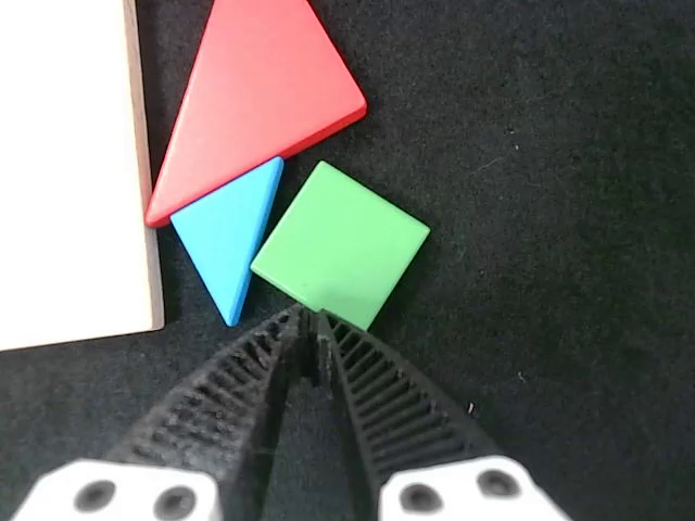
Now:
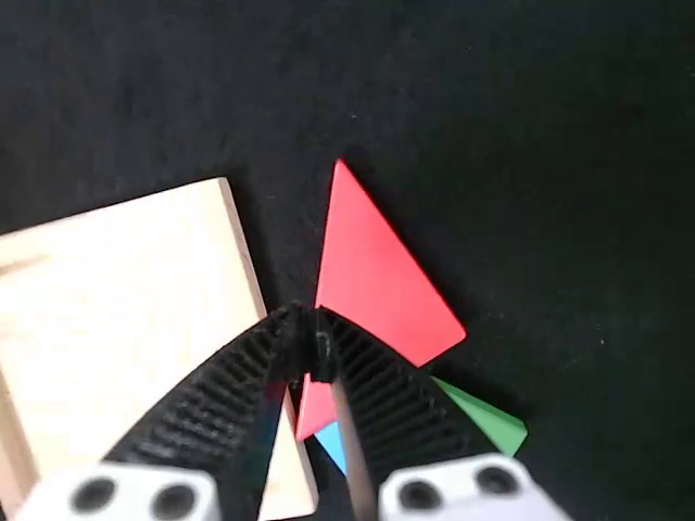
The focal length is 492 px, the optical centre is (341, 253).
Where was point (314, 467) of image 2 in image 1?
[168, 286]
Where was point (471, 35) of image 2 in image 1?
out of view
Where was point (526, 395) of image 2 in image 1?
[431, 202]
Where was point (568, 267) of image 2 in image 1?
[479, 57]
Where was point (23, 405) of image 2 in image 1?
out of view
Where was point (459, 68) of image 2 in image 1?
out of view
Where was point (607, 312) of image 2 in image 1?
[520, 108]
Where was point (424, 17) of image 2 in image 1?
out of view
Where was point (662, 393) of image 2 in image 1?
[583, 206]
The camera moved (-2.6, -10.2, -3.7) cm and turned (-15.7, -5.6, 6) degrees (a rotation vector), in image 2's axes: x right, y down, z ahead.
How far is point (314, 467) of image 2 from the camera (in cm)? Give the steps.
Match in image 1: (168, 286)
Lens distortion: small
Corrected for the turn = (168, 286) rotated by (15.7, 5.6, -6) degrees = (216, 166)
Shift in y = 166 − 467 = -301 px
Pixels from centre = 166 − 253 = -87 px
Depth = (focal length × move down − pixels from centre × move ahead) / shift = (492 × (-10.2) − (-87) × (-3.7)) / (-301) = (-5018.4 − 321.9) / (-301) = -5340.3 / (-301) = 17.7 cm
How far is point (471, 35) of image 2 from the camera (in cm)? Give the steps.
Match in image 1: out of view, so can't triangulate
Estimated depth ≈ 14.6 cm
